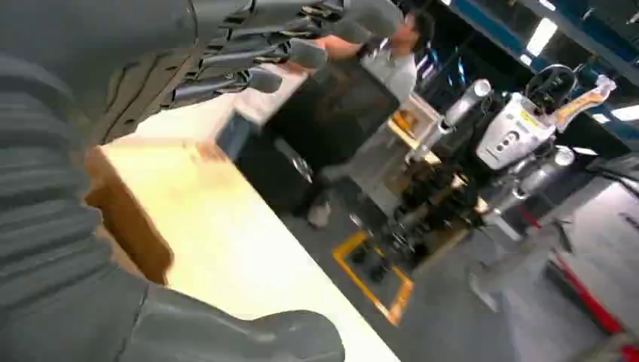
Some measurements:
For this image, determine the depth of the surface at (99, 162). The surface at (99, 162) sits about 27.6cm away.
